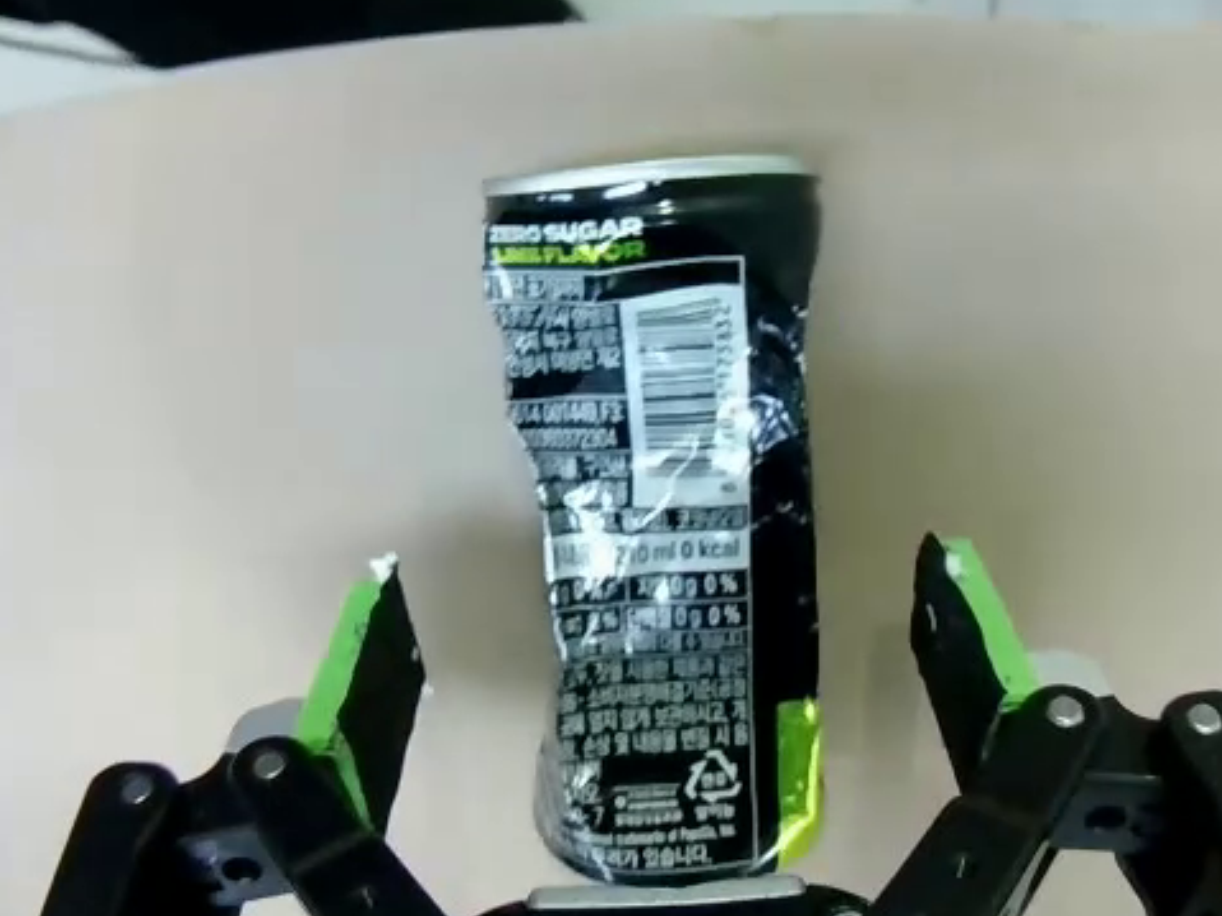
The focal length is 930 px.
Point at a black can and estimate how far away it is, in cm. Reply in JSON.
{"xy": [662, 524], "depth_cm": 11.3}
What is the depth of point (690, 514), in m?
0.113
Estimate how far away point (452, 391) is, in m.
0.138
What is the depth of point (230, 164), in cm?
13.8
